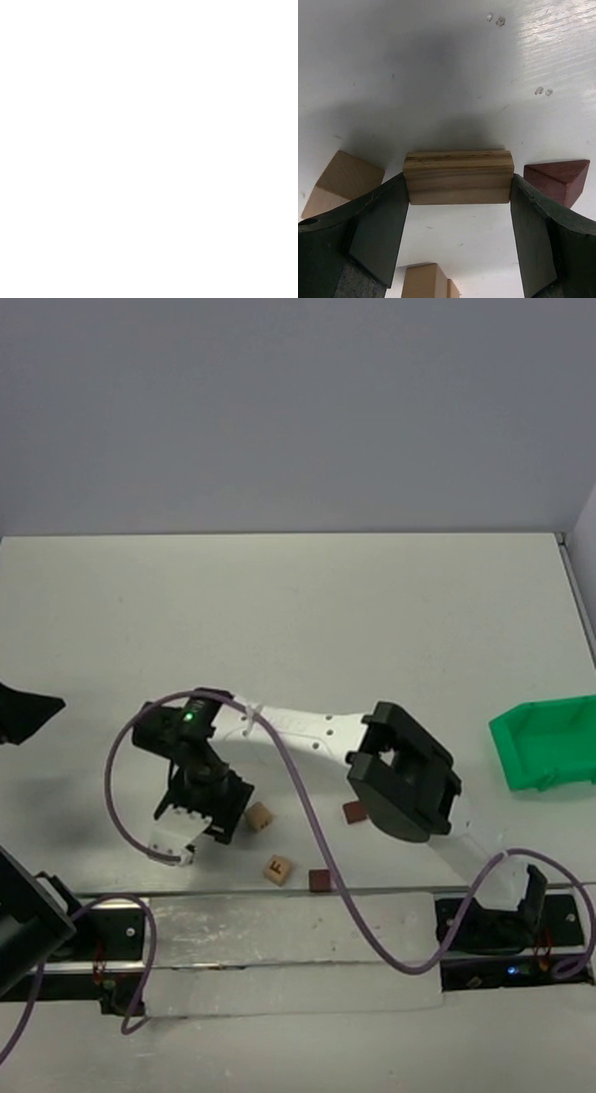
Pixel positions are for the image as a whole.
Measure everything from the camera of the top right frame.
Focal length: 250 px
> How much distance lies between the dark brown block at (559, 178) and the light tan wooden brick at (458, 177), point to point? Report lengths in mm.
Looks like 59 millimeters.
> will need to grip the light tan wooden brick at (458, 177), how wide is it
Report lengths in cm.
Something like 3 centimeters.
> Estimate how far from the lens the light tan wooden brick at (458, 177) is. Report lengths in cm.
13 centimeters from the camera.
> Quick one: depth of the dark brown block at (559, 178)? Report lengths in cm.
14 centimeters from the camera.
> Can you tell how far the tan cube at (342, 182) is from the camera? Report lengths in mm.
Looks like 127 millimeters.
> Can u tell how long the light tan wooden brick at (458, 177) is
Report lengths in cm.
Probably 6 centimeters.
